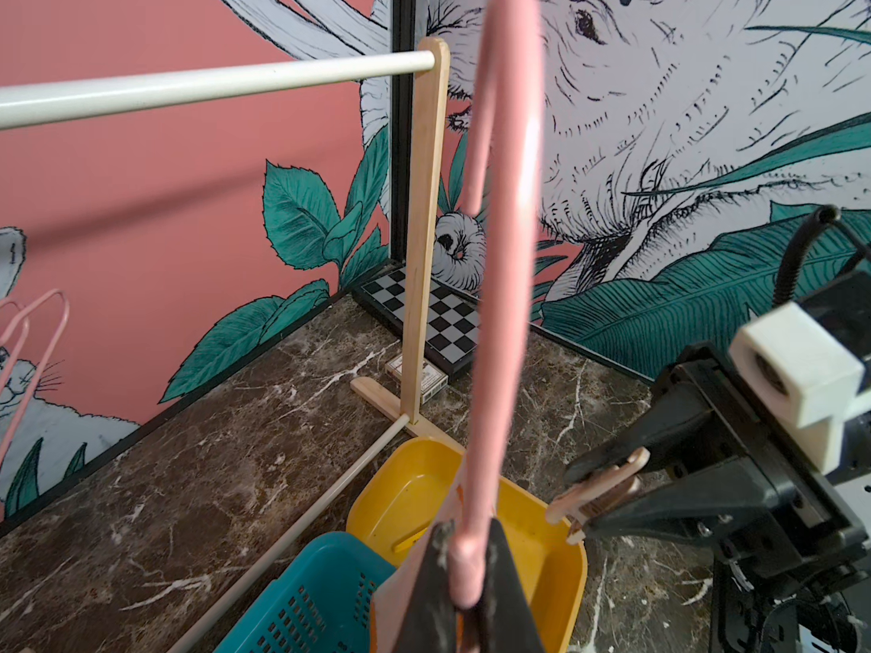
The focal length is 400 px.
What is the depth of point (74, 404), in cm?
49.3
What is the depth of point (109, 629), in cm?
38.8
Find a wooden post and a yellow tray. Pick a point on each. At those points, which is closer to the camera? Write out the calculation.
Wooden post: pixel (430, 84), depth ~ 33.4 cm
Yellow tray: pixel (398, 502), depth ~ 50.6 cm
Depths: 33.4 < 50.6
Closer to the camera: wooden post
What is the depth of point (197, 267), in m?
0.572
